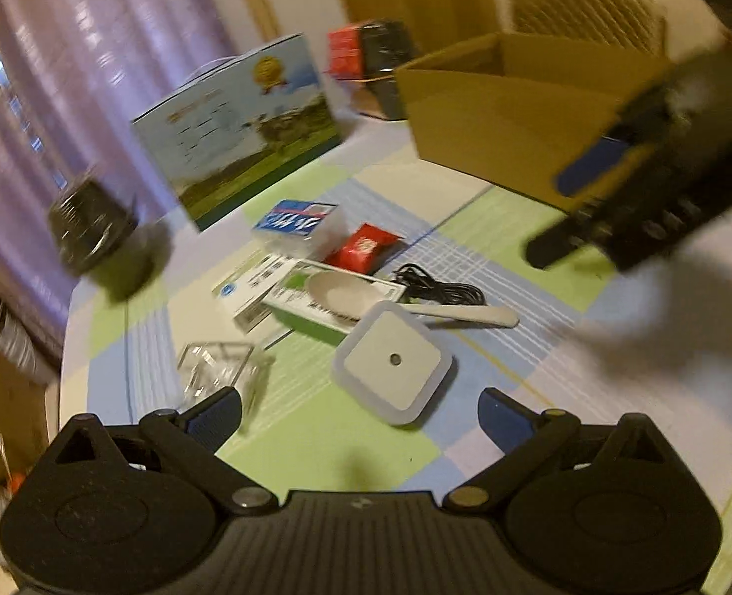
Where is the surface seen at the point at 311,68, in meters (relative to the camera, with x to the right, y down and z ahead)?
(-0.081, -0.342, 0.475)

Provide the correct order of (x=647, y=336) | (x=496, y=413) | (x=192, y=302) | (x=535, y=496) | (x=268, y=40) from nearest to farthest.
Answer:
(x=535, y=496)
(x=496, y=413)
(x=647, y=336)
(x=192, y=302)
(x=268, y=40)

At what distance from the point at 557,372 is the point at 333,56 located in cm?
60.5

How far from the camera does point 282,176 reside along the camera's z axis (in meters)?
0.546

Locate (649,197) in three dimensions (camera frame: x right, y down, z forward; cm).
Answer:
(9.8, -3.5, 9.7)

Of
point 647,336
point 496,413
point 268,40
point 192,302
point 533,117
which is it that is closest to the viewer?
point 496,413

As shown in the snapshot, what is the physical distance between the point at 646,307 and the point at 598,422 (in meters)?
0.108

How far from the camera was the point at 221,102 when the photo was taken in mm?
431

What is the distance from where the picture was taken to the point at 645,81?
295 mm

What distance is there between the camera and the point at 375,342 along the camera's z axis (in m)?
0.230

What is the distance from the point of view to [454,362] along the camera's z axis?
0.848 ft

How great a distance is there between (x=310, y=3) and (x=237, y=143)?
495mm

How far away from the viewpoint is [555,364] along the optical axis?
230 mm

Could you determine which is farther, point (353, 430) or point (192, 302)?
point (192, 302)

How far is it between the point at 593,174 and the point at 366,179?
33.5 cm

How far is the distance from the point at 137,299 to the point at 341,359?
37.9 centimetres

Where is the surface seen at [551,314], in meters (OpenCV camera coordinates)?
(0.141, 0.013, 0.258)

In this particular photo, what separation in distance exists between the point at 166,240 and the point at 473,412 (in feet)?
1.749

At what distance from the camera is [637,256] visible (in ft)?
0.378

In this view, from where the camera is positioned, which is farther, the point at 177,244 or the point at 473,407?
the point at 177,244

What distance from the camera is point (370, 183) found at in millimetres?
463

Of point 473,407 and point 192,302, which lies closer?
point 473,407

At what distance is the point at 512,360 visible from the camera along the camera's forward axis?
0.245 meters
